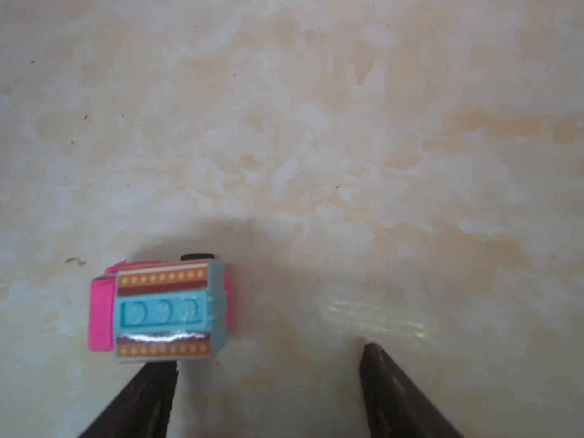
Next: pixel 314,60 or pixel 418,323, which is closer to the camera? pixel 418,323
What's the depth of pixel 77,237 in this frame? about 11.5 cm
Estimate the camera's range to pixel 515,273. about 11.1 cm
What's the depth to pixel 284,241? about 11.4 cm
Find the distance between pixel 435,167 and the camera. about 12.0 cm
Pixel 314,60 and pixel 77,237: distance? about 13.4 cm
